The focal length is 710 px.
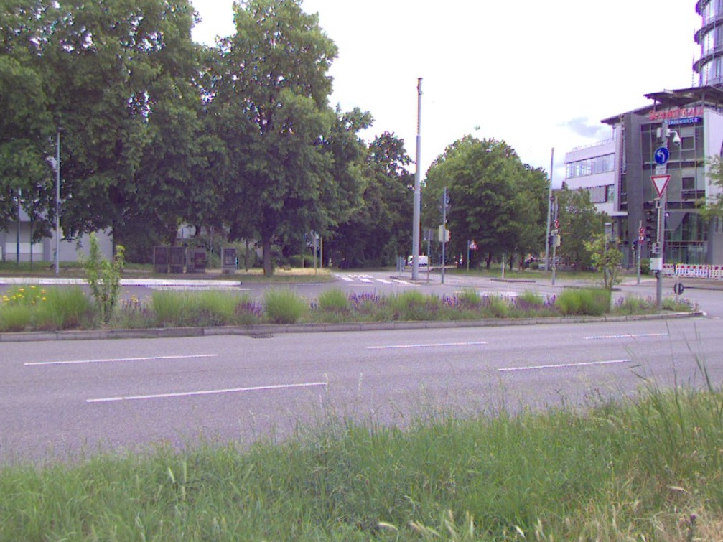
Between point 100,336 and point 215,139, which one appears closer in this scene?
point 100,336

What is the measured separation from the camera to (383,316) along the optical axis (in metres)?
17.3

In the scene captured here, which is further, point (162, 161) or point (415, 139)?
point (415, 139)

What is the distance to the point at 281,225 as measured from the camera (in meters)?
35.0

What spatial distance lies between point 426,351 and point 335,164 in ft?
84.8

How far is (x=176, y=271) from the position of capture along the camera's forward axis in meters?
34.3

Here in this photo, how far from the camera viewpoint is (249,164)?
107 feet

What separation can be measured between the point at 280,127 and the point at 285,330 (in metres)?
22.7

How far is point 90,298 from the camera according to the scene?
46.1 feet

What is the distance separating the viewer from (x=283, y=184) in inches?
1311

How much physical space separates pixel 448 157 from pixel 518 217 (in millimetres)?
12339

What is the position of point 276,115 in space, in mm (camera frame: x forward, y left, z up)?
(31761, 3873, 6777)

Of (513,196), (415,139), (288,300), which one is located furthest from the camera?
(513,196)

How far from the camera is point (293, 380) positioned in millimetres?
8422

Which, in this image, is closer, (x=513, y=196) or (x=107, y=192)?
(x=107, y=192)

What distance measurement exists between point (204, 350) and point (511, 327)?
28.1ft

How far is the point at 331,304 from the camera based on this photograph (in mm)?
17070

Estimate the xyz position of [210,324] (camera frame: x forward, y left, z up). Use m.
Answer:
(14.61, 3.18, -1.07)

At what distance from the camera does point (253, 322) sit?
49.6ft

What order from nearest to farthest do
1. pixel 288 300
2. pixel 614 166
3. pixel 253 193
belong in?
pixel 288 300 → pixel 253 193 → pixel 614 166

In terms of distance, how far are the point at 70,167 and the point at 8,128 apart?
3.19 metres

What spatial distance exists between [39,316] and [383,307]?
829 cm

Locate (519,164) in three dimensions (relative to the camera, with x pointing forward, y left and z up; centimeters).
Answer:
(6915, -1466, 973)
